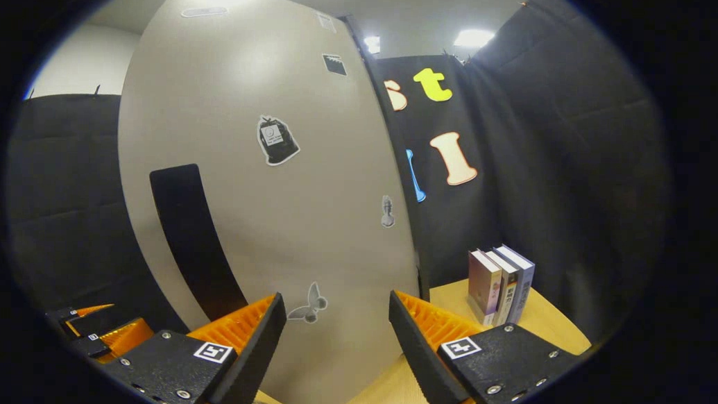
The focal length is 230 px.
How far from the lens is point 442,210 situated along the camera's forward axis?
988 mm

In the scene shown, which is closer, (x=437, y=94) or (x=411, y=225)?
(x=411, y=225)

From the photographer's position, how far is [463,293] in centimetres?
68.2

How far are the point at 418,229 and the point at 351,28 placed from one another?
456mm

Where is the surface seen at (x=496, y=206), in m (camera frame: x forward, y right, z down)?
(0.969, 0.695, 0.030)

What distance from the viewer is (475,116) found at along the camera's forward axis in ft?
3.378

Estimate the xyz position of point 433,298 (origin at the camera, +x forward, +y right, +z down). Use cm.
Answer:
(70.9, 27.7, 39.3)

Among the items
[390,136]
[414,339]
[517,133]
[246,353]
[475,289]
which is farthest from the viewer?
[517,133]

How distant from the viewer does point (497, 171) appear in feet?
3.153

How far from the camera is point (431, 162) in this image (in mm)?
1029

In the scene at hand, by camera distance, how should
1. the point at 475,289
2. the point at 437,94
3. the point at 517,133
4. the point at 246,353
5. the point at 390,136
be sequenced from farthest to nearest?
the point at 437,94 → the point at 517,133 → the point at 475,289 → the point at 390,136 → the point at 246,353

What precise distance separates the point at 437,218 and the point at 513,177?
18.07 inches

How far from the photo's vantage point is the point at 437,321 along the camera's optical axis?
0.317ft

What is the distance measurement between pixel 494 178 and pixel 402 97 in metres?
0.689

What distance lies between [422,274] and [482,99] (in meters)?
1.125

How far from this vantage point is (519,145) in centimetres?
83.4

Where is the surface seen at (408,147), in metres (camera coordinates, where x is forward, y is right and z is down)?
(1.044, 0.246, -0.299)

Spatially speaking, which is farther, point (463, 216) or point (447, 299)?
point (463, 216)

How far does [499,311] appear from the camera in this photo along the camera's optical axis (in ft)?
1.467

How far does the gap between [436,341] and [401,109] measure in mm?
1198

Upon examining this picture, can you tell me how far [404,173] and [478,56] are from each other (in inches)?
45.88

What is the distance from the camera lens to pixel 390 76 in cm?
111.1

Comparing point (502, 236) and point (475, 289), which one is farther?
point (502, 236)
